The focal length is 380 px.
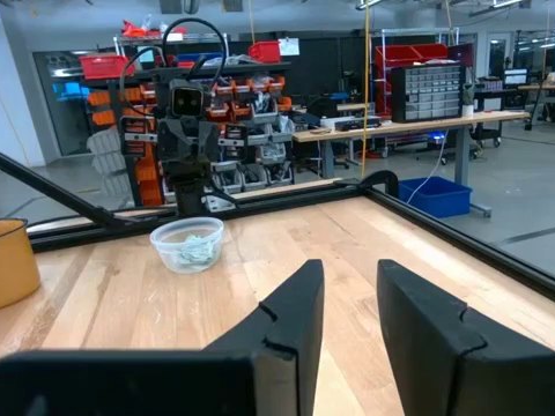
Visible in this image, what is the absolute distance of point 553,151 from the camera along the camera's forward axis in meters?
4.390

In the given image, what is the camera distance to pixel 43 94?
524.7 cm

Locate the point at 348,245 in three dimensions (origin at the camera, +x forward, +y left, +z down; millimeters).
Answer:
(575, -111, 58)

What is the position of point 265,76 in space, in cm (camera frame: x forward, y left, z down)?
(235.8, 7.1, -82.3)

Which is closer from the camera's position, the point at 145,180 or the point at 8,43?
the point at 145,180

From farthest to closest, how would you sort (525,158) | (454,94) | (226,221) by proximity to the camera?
(525,158) → (454,94) → (226,221)

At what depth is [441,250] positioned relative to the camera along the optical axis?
20.68 inches

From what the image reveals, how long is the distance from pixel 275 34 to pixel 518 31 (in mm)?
3471

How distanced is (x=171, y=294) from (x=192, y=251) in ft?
0.223

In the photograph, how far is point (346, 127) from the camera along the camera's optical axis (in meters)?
2.580

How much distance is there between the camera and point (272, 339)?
0.062m

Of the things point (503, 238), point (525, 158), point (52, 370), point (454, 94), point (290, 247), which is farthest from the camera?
point (525, 158)

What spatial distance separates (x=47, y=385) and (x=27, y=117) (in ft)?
19.829

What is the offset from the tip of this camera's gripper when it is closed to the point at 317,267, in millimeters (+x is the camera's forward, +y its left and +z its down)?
(-8, 10, -3)

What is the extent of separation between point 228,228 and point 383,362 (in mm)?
429

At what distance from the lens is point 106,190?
2875mm

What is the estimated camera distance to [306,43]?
4.365 metres

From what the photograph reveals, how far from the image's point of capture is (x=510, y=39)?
5008 millimetres

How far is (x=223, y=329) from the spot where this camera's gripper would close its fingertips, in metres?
0.330

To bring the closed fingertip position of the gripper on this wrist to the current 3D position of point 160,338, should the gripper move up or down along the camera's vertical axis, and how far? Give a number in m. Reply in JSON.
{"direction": "down", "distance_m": 0.120}

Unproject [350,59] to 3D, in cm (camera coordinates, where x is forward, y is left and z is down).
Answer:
(448.5, -90.0, -181.2)

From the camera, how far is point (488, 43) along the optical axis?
16.434 ft

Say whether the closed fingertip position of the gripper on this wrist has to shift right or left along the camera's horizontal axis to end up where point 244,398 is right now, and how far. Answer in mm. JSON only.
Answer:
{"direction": "left", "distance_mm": 24}

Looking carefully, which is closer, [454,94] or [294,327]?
[294,327]

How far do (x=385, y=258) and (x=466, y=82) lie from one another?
8.702ft

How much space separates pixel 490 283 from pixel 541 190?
349.1cm

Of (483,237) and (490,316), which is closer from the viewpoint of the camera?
(490,316)
